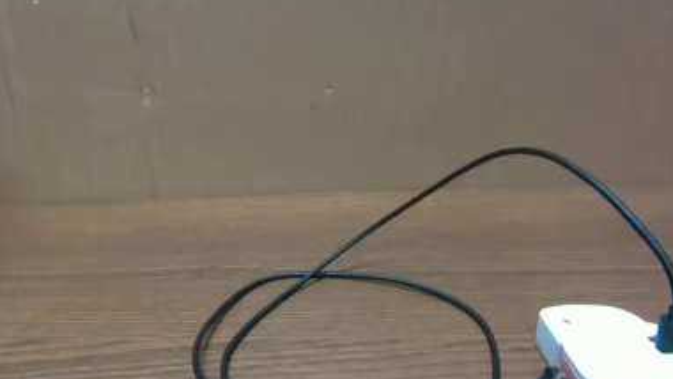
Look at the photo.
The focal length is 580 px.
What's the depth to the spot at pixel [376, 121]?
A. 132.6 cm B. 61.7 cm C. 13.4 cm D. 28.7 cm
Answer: B. 61.7 cm
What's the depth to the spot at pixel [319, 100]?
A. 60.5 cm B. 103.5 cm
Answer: A. 60.5 cm
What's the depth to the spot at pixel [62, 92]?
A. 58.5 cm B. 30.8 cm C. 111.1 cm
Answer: A. 58.5 cm
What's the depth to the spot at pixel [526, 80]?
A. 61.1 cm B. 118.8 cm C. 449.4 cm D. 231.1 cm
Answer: A. 61.1 cm
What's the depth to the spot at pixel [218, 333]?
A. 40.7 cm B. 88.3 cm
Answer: A. 40.7 cm
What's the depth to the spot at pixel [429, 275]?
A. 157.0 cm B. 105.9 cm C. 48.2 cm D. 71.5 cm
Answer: C. 48.2 cm
